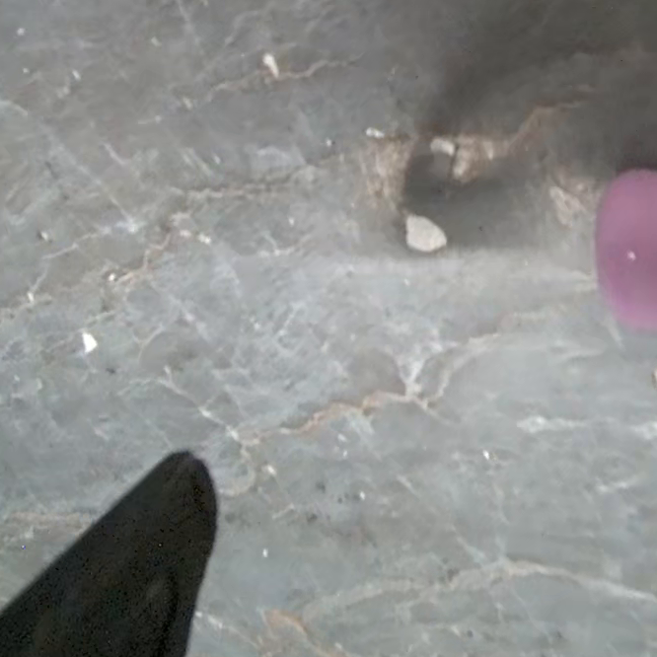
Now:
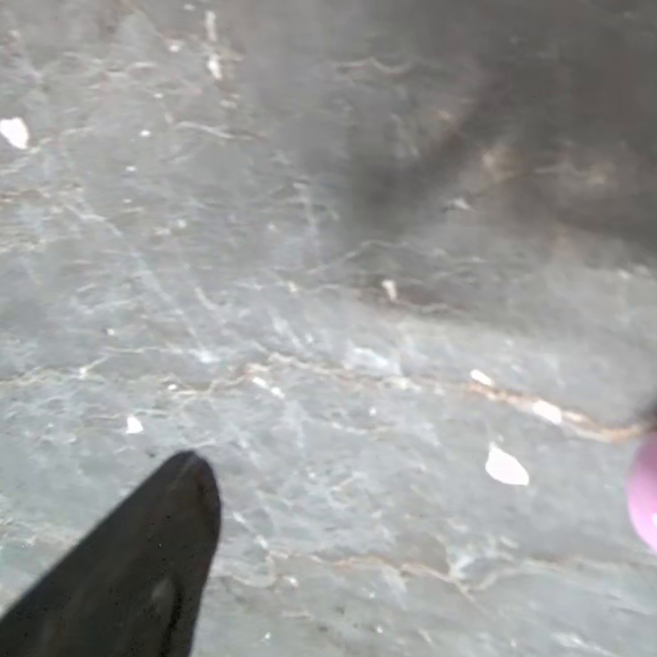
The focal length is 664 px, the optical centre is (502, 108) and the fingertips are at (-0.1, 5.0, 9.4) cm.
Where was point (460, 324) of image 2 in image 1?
[340, 77]
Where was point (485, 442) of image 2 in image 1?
[398, 210]
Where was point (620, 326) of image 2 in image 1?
[478, 11]
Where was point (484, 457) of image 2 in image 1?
[402, 229]
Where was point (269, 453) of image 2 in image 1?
[214, 317]
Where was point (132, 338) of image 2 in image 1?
[65, 234]
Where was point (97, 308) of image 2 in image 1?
[26, 212]
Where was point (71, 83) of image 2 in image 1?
out of view
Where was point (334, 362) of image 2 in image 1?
[245, 177]
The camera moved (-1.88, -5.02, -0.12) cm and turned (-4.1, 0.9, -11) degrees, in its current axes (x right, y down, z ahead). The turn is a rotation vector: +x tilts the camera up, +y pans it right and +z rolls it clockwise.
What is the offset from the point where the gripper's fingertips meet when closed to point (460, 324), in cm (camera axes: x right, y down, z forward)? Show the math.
Match in image 1: (340, 77)
Lens distortion: small
With the camera's turn undone = (340, 77) rotated by (4.1, -0.9, 11) degrees = (341, -3)
Shift in y = -3 - 324 = -327 px
Pixels from centre = -3 - 108 = -111 px
Depth = (focal length · move down - pixels from centre · move ahead) / shift = (664 · (-5.02) - (-111) · (-0.12)) / (-327) = (-3333.28 - 13.32) / (-327) = -3346.6 / (-327) = 10.2 cm
Right of the camera ≈ -0.6 cm
Down from the camera ≈ 3.1 cm
From the fingertips = (right, down, depth) - fingertips = (-0.6, 3.1, 10.2) - (-0.1, 5.0, 9.4) = (-0.5, -1.9, 0.8) cm
Between the fingers? no
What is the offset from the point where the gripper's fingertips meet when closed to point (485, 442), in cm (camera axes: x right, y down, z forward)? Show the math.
Match in image 1: (398, 210)
Lens distortion: small
With the camera's turn undone = (398, 210) rotated by (4.1, -0.9, 11) degrees = (375, 140)
Shift in y = 140 - 442 = -302 px
Pixels from centre = 140 - 108 = 32 px
Depth = (focal length · move down - pixels from centre · move ahead) / shift = (664 · (-5.02) - 32 · (-0.12)) / (-302) = (-3333.28 - (-3.84)) / (-302) = -3329.44 / (-302) = 11.0 cm
Right of the camera ≈ -0.3 cm
Down from the camera ≈ 5.2 cm
From the fingertips = (right, down, depth) - fingertips = (-0.3, 5.2, 11.0) - (-0.1, 5.0, 9.4) = (-0.2, 0.2, 1.6) cm
Between the fingers? maybe
